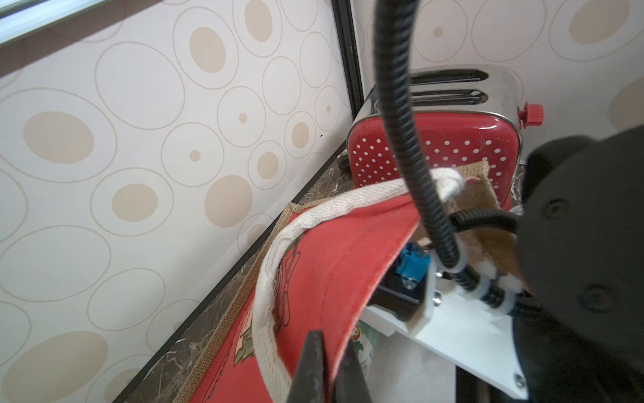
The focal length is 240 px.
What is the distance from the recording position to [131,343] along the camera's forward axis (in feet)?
1.41

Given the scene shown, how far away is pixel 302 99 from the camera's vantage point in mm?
565

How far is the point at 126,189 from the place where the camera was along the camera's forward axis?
1.201 ft

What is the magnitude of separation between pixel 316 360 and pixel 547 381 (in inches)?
4.67

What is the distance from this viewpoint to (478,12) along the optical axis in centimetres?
41.8

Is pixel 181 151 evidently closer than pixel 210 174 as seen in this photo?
Yes

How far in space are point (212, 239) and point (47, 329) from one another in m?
0.24

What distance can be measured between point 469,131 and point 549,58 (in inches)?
10.00

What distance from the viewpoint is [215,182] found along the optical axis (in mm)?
465

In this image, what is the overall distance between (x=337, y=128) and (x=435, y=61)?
0.28m

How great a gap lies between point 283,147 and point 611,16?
0.56 metres

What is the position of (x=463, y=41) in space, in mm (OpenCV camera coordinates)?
(272, -286, 458)

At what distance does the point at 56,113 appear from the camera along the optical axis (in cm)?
29.2

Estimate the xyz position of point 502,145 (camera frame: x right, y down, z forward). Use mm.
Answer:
(232, -67, 304)

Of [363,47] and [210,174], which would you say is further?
[363,47]

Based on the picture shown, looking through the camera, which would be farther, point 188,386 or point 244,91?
point 244,91

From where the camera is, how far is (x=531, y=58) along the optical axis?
0.41 metres

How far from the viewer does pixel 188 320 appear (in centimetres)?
48.5

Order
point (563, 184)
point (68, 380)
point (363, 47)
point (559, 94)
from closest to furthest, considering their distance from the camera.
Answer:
point (563, 184) → point (68, 380) → point (559, 94) → point (363, 47)

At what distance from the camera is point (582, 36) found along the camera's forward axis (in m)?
0.36

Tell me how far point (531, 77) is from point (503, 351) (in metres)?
0.50

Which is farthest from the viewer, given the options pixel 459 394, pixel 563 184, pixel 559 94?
pixel 559 94

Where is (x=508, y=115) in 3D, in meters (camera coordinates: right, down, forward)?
(0.239, -0.103, 0.303)
